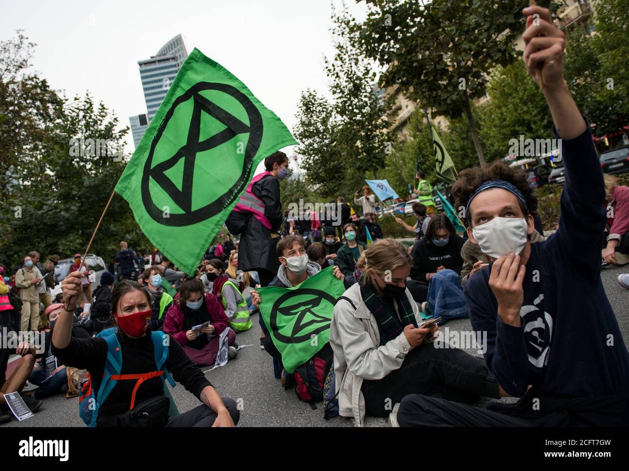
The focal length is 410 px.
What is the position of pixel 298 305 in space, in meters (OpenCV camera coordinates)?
(-0.17, 0.76, 4.42)

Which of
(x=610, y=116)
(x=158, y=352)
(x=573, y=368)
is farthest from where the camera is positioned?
(x=610, y=116)

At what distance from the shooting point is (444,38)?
31.4 ft

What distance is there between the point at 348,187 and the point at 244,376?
1750 centimetres

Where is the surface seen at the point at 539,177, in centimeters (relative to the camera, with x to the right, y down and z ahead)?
(1206, -314, 2201)

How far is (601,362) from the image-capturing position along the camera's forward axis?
160 centimetres

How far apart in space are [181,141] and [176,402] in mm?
3201

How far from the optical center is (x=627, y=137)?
2533 centimetres

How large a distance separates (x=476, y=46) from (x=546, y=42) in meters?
8.91

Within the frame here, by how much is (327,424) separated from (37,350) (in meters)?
4.82

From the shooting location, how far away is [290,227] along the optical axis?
12.0 m

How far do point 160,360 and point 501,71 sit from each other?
118ft

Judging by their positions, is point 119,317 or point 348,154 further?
point 348,154

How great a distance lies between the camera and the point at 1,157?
18242mm

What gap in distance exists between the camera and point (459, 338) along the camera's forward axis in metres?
4.64

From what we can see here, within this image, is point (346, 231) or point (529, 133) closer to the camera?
point (346, 231)

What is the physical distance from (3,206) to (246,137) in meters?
13.1

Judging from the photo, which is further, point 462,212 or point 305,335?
point 305,335

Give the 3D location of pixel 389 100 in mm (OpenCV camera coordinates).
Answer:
(3122, -5583, 16983)

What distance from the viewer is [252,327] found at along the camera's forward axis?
8.44 meters

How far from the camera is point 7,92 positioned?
2015 centimetres

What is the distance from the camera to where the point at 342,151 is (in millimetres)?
19499

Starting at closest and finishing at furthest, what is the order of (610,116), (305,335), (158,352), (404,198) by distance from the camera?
(158,352) < (305,335) < (610,116) < (404,198)
